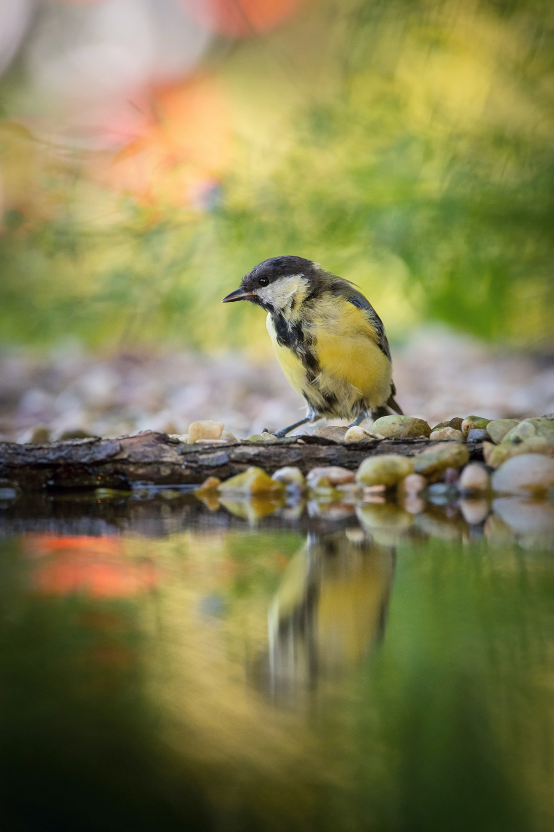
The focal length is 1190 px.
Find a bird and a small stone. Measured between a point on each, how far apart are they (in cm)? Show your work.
Bird: at (323, 339), depth ≈ 47.7 cm
Small stone: at (252, 482), depth ≈ 40.8 cm
Difference across the image ≈ 6.0 cm
Depth difference = 47.7 - 40.8 = 6.9 cm
Total distance = sqrt(difference across the image^2 + depth difference^2) = sqrt(6.0^2 + 6.9^2) = 9.1 cm
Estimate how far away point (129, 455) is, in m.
0.415
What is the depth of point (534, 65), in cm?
61.3
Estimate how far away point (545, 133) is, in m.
0.635
